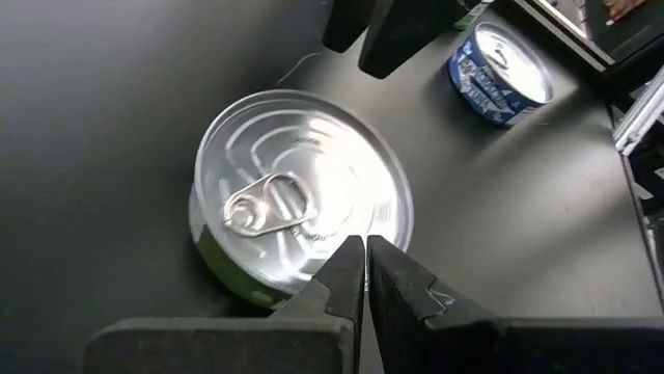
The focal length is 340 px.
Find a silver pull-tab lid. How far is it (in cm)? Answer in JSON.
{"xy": [254, 218], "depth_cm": 10.8}
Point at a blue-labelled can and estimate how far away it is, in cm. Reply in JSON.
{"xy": [499, 73], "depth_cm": 24.6}
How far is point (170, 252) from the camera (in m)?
0.122
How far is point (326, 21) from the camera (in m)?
0.233
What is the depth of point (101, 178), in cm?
12.2
